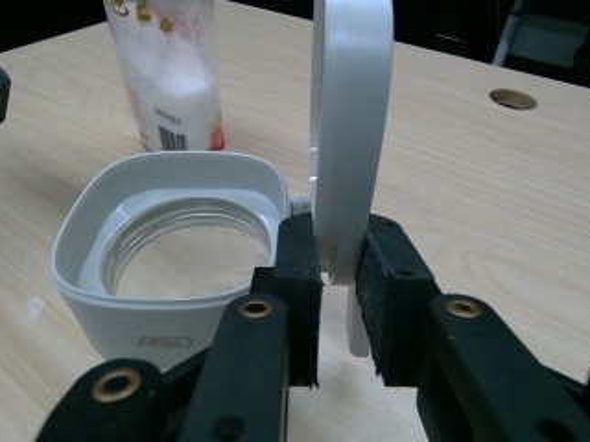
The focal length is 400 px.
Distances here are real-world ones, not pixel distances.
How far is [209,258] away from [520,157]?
28.1cm

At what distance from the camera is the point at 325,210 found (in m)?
0.086

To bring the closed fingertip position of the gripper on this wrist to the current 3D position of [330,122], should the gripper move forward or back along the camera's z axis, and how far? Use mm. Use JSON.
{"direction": "back", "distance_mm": 38}

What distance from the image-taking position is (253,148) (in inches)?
13.81

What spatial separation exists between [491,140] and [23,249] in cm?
38.6

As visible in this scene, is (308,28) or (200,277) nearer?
(200,277)

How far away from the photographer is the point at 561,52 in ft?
4.450

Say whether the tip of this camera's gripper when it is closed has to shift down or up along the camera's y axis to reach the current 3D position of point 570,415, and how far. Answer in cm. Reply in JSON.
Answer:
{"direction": "down", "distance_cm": 1.7}

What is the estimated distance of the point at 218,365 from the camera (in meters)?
0.056

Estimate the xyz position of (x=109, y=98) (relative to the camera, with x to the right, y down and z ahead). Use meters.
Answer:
(-0.191, -0.126, 0.413)

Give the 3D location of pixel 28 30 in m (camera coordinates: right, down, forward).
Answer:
(-0.395, -0.283, 0.594)

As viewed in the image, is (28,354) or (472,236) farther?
(472,236)

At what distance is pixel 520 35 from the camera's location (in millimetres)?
1422

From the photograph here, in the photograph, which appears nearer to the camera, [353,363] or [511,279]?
[353,363]

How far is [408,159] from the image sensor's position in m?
0.342

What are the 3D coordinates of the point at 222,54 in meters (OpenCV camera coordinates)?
(-0.091, -0.209, 0.502)

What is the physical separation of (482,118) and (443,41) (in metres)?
1.725

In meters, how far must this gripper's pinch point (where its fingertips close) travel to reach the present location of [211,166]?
0.076

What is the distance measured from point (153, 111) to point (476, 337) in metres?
0.254

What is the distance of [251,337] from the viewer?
6.2 centimetres

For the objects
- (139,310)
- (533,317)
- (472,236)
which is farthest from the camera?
(472,236)

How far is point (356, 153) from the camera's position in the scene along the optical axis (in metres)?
0.077

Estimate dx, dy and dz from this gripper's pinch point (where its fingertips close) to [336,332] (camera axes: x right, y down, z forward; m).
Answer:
(0.013, 0.055, 0.110)

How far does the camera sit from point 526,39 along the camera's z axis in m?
1.415

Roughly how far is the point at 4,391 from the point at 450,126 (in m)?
0.389

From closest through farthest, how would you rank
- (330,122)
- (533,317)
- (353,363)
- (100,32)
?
(330,122), (353,363), (533,317), (100,32)

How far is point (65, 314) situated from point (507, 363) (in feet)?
0.777
